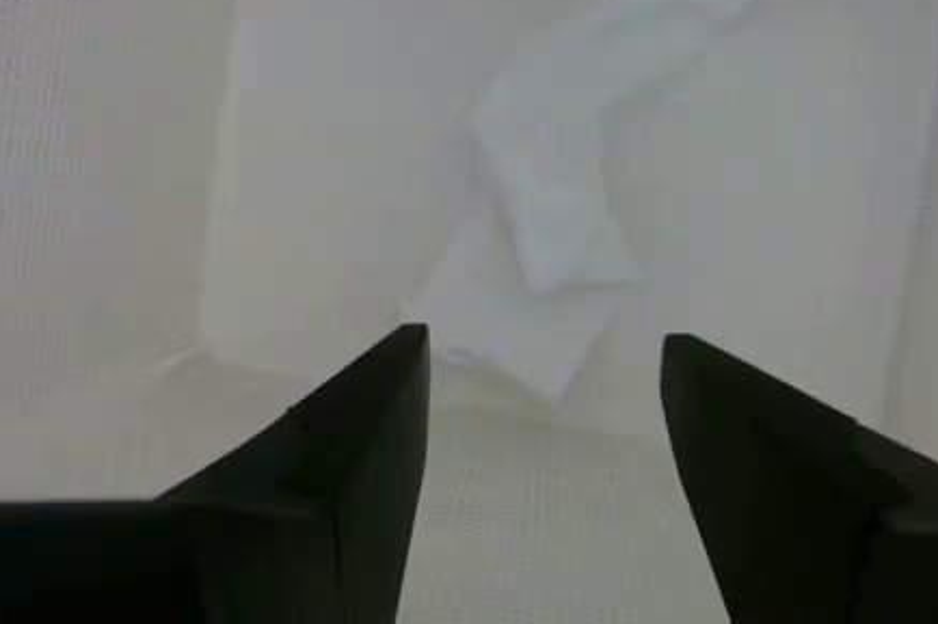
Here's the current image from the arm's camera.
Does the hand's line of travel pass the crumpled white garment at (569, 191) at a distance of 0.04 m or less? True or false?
false

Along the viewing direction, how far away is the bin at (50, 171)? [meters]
0.251 m

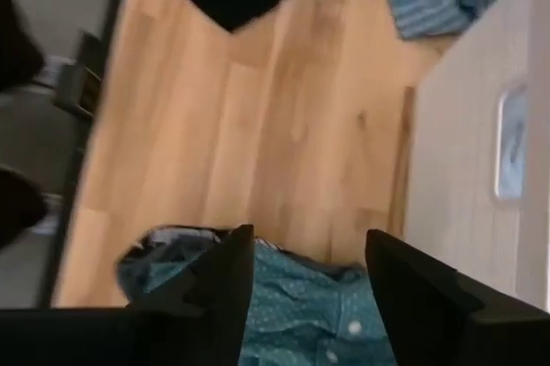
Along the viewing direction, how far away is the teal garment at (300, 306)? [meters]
0.304 m

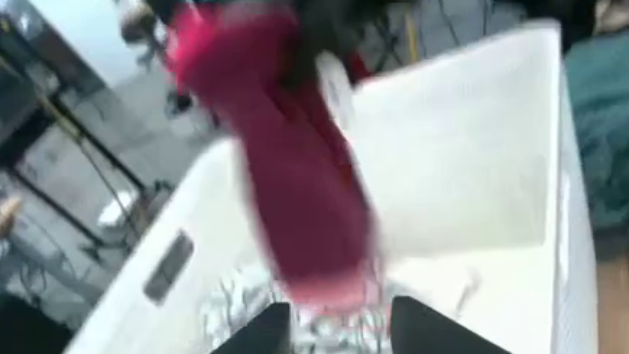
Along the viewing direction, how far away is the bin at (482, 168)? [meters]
0.416 m

